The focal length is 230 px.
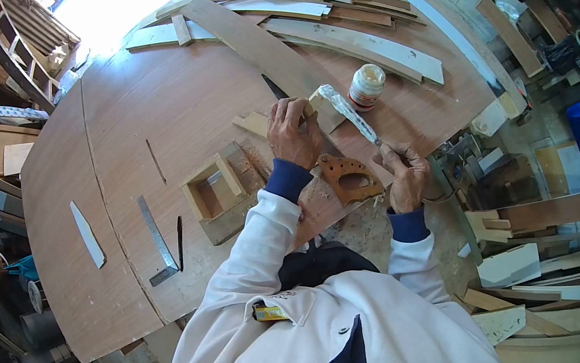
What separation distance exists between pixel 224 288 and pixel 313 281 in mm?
157

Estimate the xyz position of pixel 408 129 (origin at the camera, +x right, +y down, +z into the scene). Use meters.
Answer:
(0.334, -0.153, 0.589)

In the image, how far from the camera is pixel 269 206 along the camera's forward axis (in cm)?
35.2

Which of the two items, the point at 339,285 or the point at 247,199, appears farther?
the point at 247,199

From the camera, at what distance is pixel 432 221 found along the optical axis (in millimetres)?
1331

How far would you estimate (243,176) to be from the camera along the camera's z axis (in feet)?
1.79

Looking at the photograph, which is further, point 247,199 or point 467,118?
point 467,118

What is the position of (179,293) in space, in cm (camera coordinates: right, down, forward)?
(-30.9, 30.5, 54.3)

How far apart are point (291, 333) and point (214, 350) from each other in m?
0.09

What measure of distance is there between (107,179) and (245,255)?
648 mm

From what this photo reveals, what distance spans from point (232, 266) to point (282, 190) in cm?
14.3

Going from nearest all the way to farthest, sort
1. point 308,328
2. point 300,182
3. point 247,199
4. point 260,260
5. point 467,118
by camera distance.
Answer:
point 308,328 < point 260,260 < point 300,182 < point 247,199 < point 467,118

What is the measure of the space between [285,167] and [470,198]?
1.60 m

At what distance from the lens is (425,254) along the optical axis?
0.31 meters

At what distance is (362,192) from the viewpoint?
0.54 meters

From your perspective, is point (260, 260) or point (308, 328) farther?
point (260, 260)

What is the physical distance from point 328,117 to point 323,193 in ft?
0.66

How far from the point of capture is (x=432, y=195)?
131.3 cm

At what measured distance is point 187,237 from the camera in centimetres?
57.3

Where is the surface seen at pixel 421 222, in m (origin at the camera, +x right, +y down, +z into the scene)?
(0.216, 0.062, 0.336)

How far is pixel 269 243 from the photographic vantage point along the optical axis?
349mm

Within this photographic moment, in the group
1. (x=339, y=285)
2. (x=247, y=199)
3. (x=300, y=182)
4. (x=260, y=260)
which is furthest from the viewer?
(x=247, y=199)

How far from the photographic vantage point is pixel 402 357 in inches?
5.92
